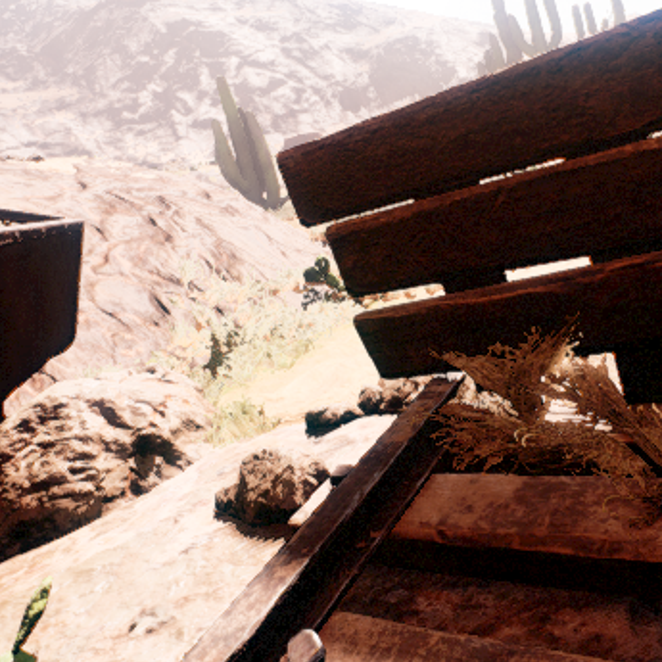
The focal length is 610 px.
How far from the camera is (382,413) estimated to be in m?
2.45

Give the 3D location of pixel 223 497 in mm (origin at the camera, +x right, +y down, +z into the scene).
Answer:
(-318, 516, 1969)

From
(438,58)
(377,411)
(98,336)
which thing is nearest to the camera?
(377,411)

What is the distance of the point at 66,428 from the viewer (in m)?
2.40

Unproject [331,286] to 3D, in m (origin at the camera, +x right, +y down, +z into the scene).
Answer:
(0.03, -0.41, 5.68)

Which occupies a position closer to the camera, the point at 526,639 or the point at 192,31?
the point at 526,639

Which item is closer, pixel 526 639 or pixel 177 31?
pixel 526 639

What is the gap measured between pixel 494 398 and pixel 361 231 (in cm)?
54

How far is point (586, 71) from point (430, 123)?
0.33 m

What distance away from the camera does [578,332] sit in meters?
1.29

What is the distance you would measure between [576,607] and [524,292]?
0.64 metres

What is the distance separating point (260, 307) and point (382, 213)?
3.55 m

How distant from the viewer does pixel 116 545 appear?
1.97 meters

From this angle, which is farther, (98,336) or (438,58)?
(438,58)

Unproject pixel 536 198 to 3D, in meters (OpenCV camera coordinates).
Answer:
(0.43, -0.27, 1.22)

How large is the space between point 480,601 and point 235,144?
60.8 feet

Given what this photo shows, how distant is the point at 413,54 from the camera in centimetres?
4856

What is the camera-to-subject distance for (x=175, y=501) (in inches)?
85.3

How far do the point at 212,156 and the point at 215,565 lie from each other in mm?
45212

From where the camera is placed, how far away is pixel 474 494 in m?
1.25

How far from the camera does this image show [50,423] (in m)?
2.42

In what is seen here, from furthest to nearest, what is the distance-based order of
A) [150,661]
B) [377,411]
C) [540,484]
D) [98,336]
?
[98,336], [377,411], [150,661], [540,484]

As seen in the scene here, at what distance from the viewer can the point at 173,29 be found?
55198 mm
